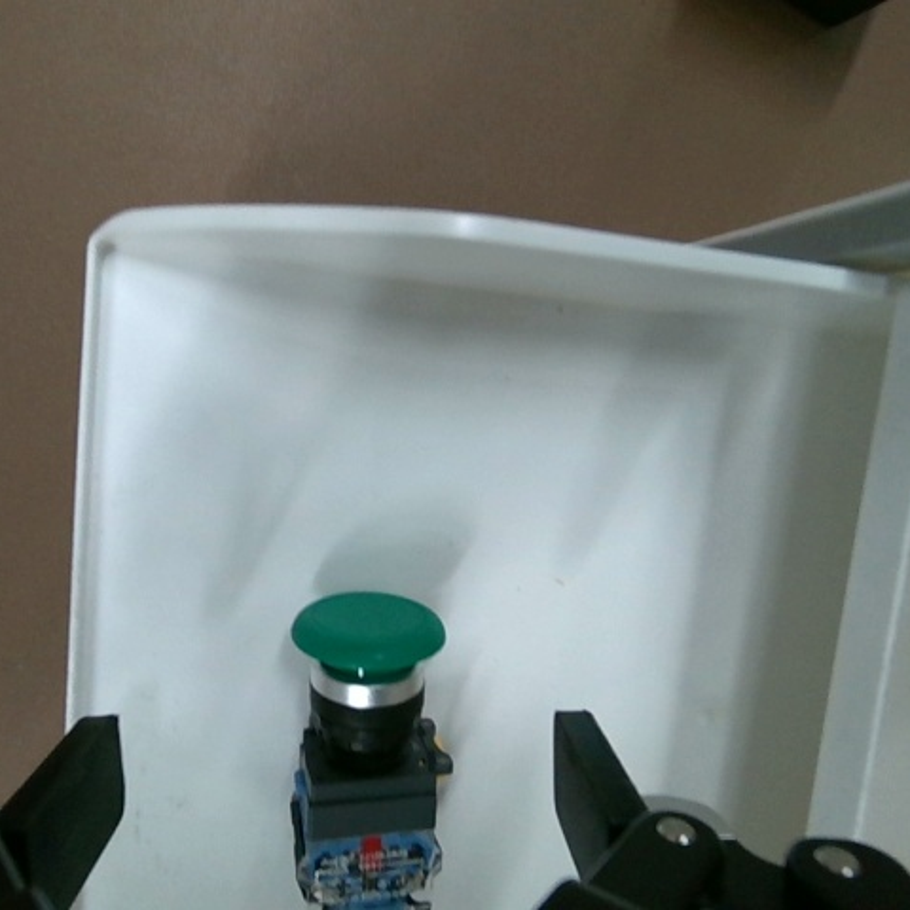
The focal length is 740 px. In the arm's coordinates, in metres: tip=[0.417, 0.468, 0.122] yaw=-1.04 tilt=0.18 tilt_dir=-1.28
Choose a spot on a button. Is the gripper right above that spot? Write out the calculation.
Button: at (368, 730)
Spot straight below the gripper: (332, 705)
Offset right in the picture ≈ 0.008 m
Offset up in the picture ≈ -0.006 m
Picture right, in the arm's axes = (cos(yaw), sin(yaw)) = (cos(-1.04), sin(-1.04)) = (0.506, -0.862)
Picture up, in the arm's axes = (-sin(yaw), cos(yaw)) = (0.862, 0.506)
Move = offset right × picture right + offset up × picture up = 0.008 × (0.506, -0.862) + (-0.006) × (0.862, 0.506) = (-0.001, -0.010) m
New position = tip + move = (0.417, 0.468) + (-0.001, -0.010) = (0.416, 0.458) m
Distance to move = √((-0.001)² + (-0.010)²) = 0.010 m
Lined up (within 0.02 m)? 0.010 < 0.02, so yes
